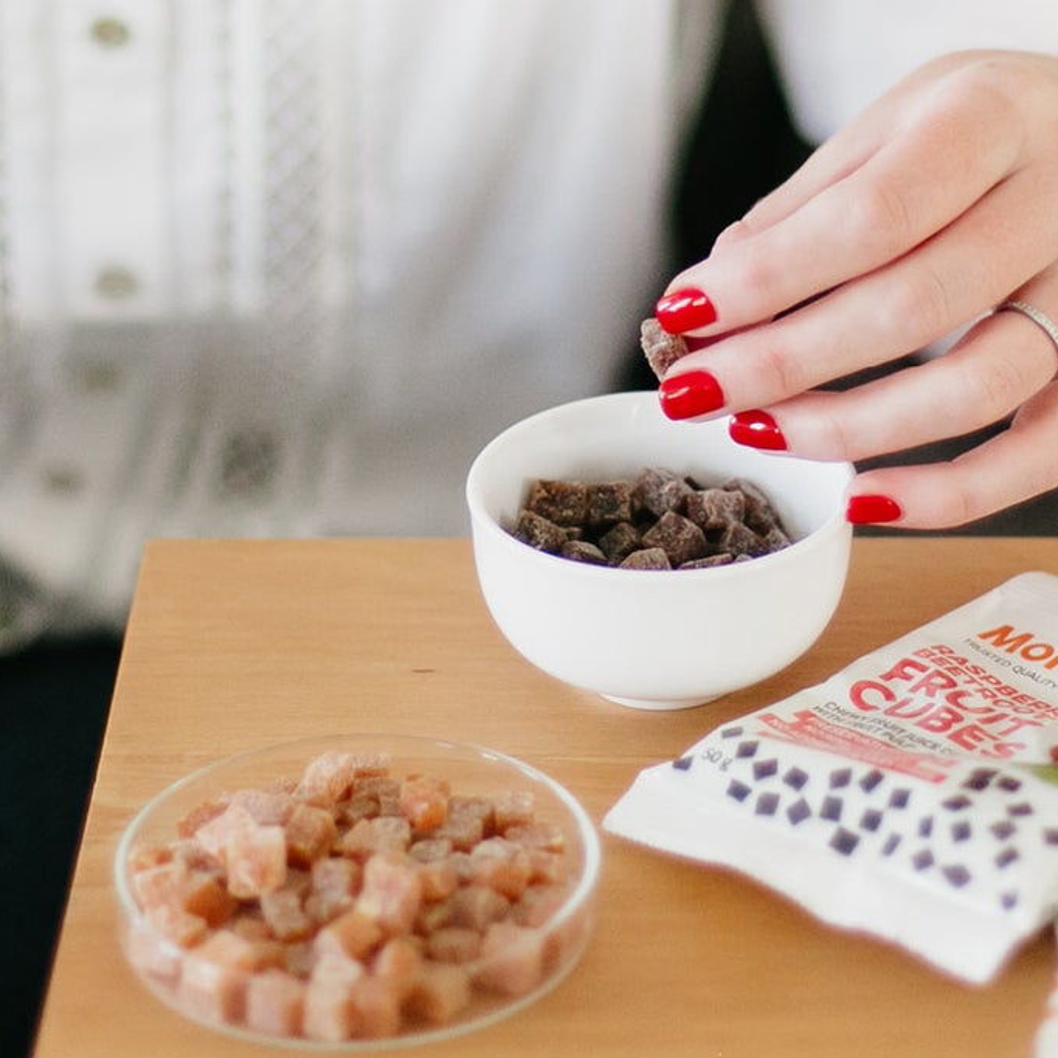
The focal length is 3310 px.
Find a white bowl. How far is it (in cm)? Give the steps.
Pixel: (653, 605)
Edges: (473, 515), (833, 601)
Apparent span = sqrt((833 - 473)^2 + (601 - 515)^2) = 370 px
Physical span: about 7.3 cm
Distance = focal length * physical span / apparent span = 3310 * 7.3 / 370 = 65.3 cm
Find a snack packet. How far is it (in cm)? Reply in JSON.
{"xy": [1015, 762], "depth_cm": 62.4}
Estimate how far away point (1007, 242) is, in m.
0.697
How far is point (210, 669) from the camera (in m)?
0.692
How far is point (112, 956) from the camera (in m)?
0.606
